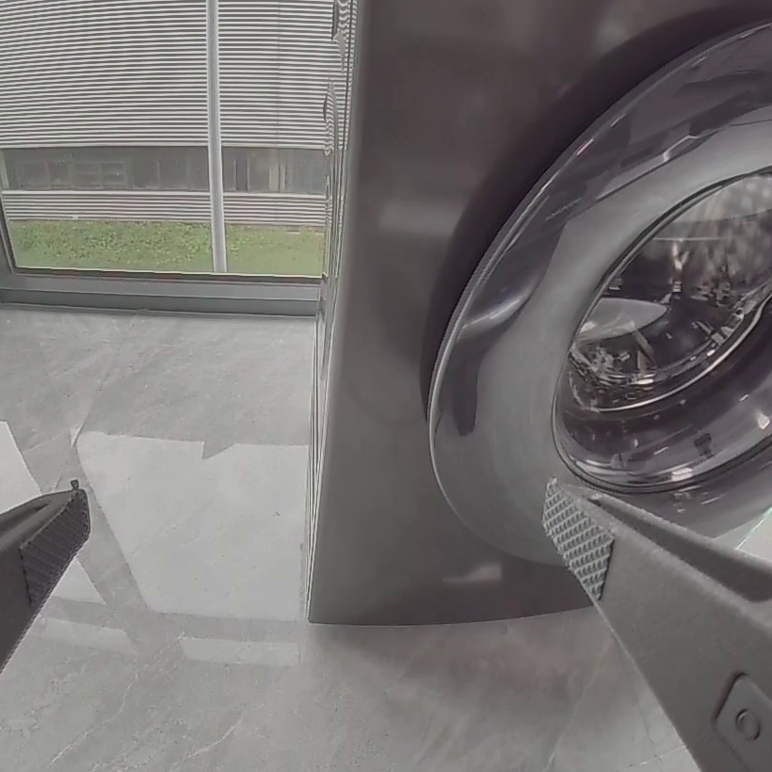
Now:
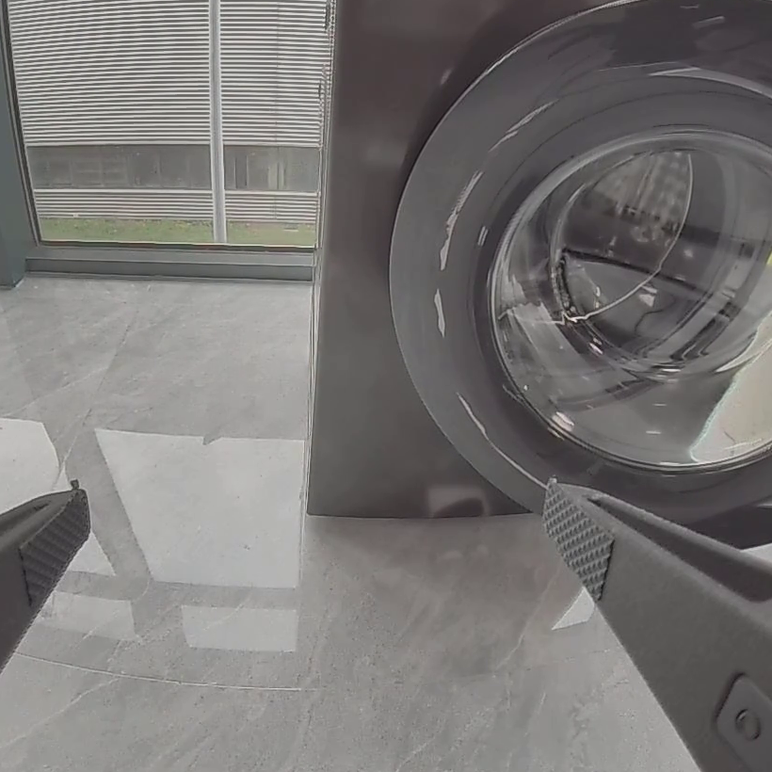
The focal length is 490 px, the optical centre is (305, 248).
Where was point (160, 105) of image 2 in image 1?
[143, 120]
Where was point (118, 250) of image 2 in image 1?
[99, 280]
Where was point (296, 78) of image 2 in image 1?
[298, 83]
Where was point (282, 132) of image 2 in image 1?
[282, 150]
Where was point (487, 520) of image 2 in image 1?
[515, 620]
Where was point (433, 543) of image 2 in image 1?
[455, 649]
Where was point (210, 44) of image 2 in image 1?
[208, 48]
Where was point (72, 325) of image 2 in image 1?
[46, 369]
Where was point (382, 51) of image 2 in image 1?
[432, 79]
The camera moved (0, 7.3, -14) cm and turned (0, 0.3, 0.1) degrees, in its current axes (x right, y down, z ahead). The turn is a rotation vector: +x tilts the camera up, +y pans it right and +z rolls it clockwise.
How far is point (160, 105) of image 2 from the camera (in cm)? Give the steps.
In image 1: (143, 120)
Lens distortion: too large to triangulate
Estimated depth: about 113.5 cm
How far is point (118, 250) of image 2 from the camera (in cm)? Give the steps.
In image 1: (99, 280)
Lens distortion: too large to triangulate
Estimated depth: about 127.7 cm
